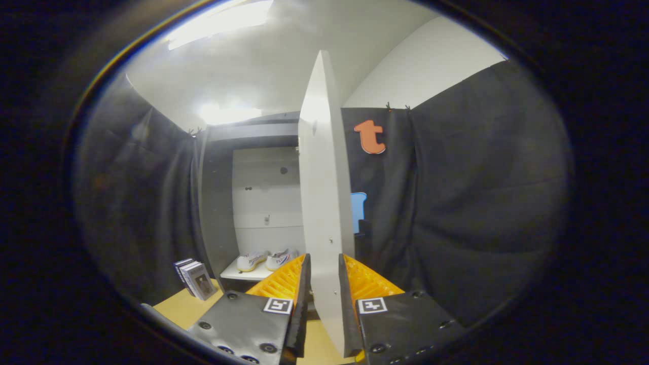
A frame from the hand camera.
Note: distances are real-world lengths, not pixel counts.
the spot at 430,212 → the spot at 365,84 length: 77.8 inches.
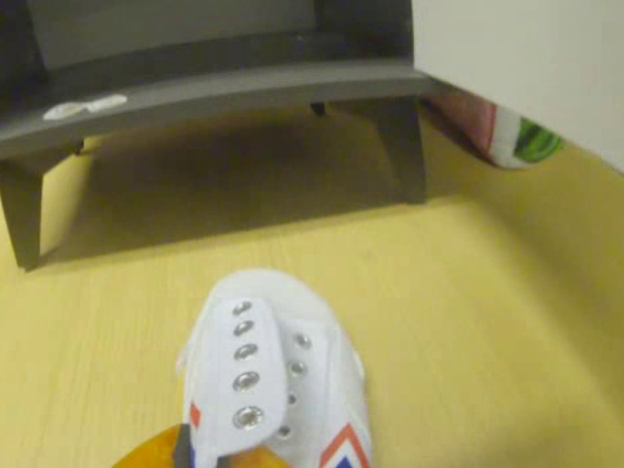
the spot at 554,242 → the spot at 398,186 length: 6.3 inches.
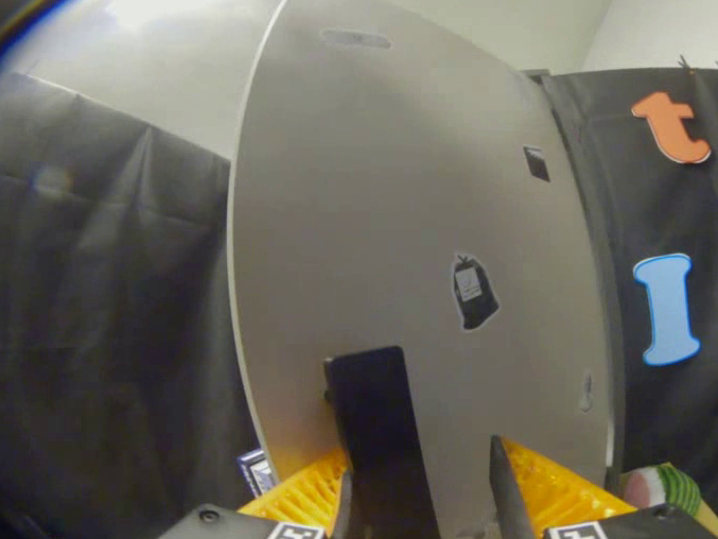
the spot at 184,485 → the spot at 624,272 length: 52.2 inches.
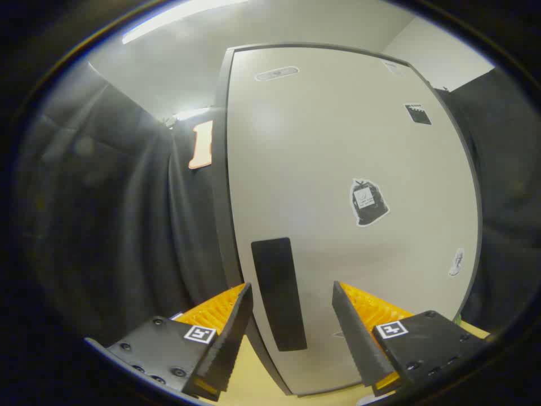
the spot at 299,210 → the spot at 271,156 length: 2.6 inches.
